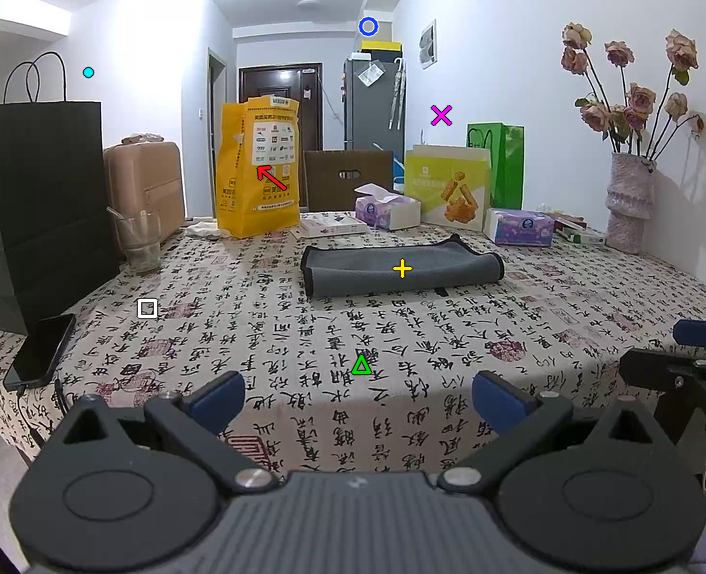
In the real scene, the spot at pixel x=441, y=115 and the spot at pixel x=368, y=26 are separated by 85 in, point to point.
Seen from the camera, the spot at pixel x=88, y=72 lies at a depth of 81 in.
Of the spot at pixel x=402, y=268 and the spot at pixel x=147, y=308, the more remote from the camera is the spot at pixel x=402, y=268.
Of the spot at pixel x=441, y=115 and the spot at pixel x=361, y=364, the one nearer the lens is the spot at pixel x=361, y=364.
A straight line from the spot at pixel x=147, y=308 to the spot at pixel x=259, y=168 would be 16 in long.
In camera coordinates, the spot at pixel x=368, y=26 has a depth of 132 in.
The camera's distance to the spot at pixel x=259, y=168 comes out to 28 in.
